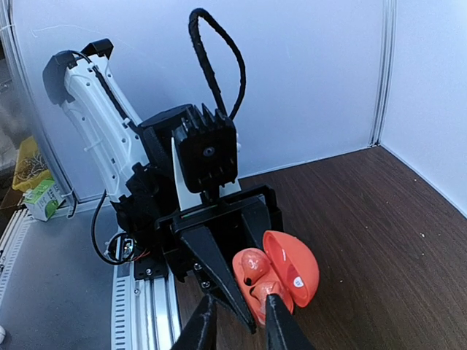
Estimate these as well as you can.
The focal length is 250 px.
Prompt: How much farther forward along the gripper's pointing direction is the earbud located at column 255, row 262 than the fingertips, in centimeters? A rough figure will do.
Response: 3cm.

